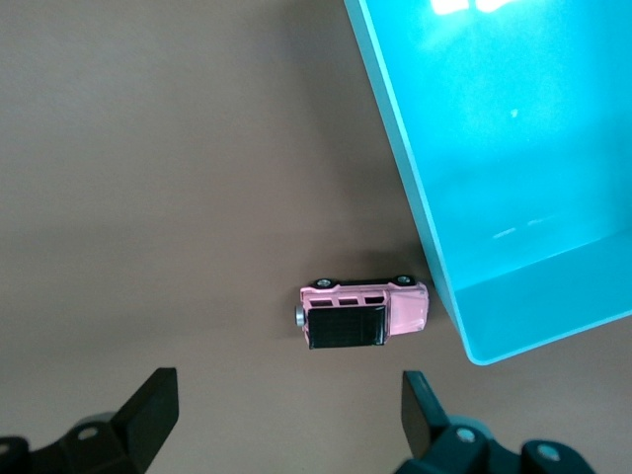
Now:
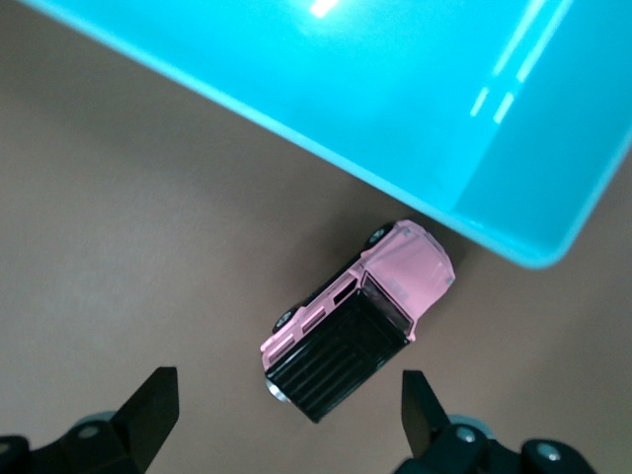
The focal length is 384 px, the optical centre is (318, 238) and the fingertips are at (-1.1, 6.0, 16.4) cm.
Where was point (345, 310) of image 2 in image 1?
[370, 311]
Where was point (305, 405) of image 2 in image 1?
[313, 336]
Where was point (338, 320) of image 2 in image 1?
[363, 312]
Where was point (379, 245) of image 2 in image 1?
[404, 288]
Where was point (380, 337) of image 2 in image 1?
[374, 334]
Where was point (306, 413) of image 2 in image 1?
[310, 339]
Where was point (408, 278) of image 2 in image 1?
[404, 314]
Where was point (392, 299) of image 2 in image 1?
[389, 319]
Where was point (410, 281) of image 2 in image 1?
[403, 316]
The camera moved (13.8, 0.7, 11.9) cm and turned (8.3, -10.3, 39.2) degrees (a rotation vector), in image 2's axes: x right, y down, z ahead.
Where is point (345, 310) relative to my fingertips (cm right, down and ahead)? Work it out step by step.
Match in image 1: (370, 311)
Lens distortion: small
Without the rotation = (370, 311) rotated by (-8.3, 10.3, -39.2) degrees = (498, 293)
Parallax in x = 498 − 345 = 153 px
Pixels from centre = 498 − 318 = 180 px
Depth = (focal length × move right − pixels from centre × move ahead) ÷ parallax = (384 × 13.8 − 180 × 11.9) ÷ 153 = (5299.2 − 2142) ÷ 153 = 3157.2 ÷ 153 = 20.6 cm
Right of the camera = (x − centre x) × depth ÷ focal length = (345 − 318) × 20.6 ÷ 384 = 1.4 cm
Down from the camera = (y − centre y) × depth ÷ focal length = (310 − 238) × 20.6 ÷ 384 = 3.9 cm
From the fingertips = (right, down, depth) − fingertips = (1.4, 3.9, 20.6) − (-1.1, 6.0, 16.4) = (2.5, -2.1, 4.2) cm
Would the fingertips close on that exact spot? no
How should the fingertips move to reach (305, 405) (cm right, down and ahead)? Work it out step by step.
Match in image 1: (313, 336)
Lens distortion: small
Without the rotation = (313, 336) rotated by (-8.3, 10.3, -39.2) degrees = (467, 353)
Parallax in x = 467 − 305 = 162 px
Pixels from centre = 467 − 318 = 149 px
Depth = (focal length × move right − pixels from centre × move ahead) ÷ parallax = (384 × 13.8 − 149 × 11.9) ÷ 162 = (5299.2 − 1773.1) ÷ 162 = 3526.1 ÷ 162 = 21.8 cm
Right of the camera = (x − centre x) × depth ÷ focal length = (305 − 318) × 21.8 ÷ 384 = -0.7 cm
Down from the camera = (y − centre y) × depth ÷ focal length = (405 − 238) × 21.8 ÷ 384 = 9.5 cm
From the fingertips = (right, down, depth) − fingertips = (-0.7, 9.5, 21.8) − (-1.1, 6.0, 16.4) = (0.4, 3.5, 5.4) cm
Would the fingertips close on that exact spot? no
